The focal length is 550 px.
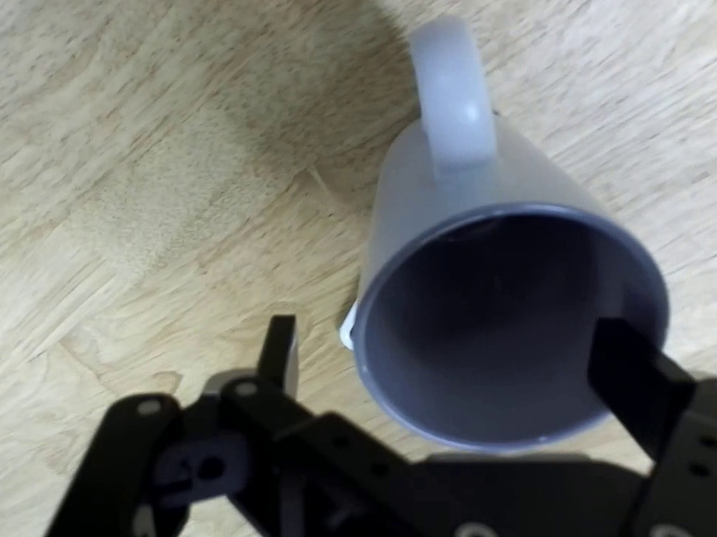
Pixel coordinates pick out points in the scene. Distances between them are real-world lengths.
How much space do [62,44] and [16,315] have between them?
0.546ft

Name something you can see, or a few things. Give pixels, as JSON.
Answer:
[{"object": "mug", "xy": [417, 186]}]

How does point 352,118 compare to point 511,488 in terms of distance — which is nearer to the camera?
point 511,488

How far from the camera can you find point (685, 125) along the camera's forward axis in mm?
245

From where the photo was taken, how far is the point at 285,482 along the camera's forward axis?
3.74 inches

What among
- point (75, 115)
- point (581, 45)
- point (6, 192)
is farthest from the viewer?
point (6, 192)

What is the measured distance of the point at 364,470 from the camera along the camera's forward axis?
85mm

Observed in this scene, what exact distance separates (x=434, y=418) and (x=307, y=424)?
0.252 ft

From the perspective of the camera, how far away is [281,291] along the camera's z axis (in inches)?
11.87

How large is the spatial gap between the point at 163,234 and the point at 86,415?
15.7 cm

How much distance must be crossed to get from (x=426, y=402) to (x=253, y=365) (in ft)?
0.59

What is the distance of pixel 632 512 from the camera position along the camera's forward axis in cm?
7.4

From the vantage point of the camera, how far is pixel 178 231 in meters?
0.29

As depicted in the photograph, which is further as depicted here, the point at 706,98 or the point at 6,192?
the point at 6,192

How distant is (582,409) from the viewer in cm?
16.0

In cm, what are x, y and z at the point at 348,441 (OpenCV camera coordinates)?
(-0.2, 2.9, 9.1)

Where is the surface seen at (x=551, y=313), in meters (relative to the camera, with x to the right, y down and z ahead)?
(0.069, 0.016, 0.197)

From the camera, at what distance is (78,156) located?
0.27 m
